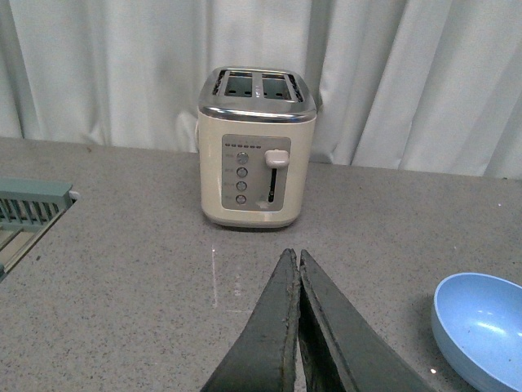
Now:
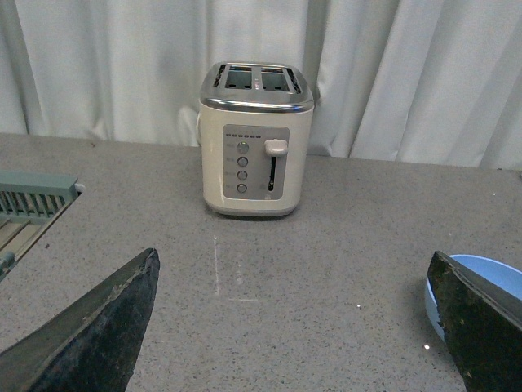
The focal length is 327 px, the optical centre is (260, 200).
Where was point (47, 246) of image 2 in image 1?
[38, 258]
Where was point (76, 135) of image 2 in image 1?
[72, 139]
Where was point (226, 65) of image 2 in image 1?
[226, 71]
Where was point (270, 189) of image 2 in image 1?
[270, 200]
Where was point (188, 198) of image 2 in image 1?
[186, 207]
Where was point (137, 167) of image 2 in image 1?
[134, 174]
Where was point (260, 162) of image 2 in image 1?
[260, 173]
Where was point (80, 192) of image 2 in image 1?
[74, 199]
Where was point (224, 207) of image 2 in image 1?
[223, 218]
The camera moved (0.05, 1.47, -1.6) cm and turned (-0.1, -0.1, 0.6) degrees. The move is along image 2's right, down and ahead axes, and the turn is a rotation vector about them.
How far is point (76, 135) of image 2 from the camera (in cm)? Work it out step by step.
In image 1: (72, 139)
Lens distortion: small
With the camera's turn undone = (72, 139) rotated by (0.1, 0.1, -0.6) degrees = (72, 140)
Shift in y = 140 - 135 = 5 px, too small to triangulate
Depth ~ 71.6 cm
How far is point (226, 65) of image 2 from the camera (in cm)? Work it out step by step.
In image 1: (226, 71)
Lens distortion: small
With the camera's turn undone = (226, 71) rotated by (0.1, 0.1, -0.6) degrees = (225, 71)
Shift in y = 71 - 65 = 6 px, too small to triangulate
Depth ~ 55.9 cm
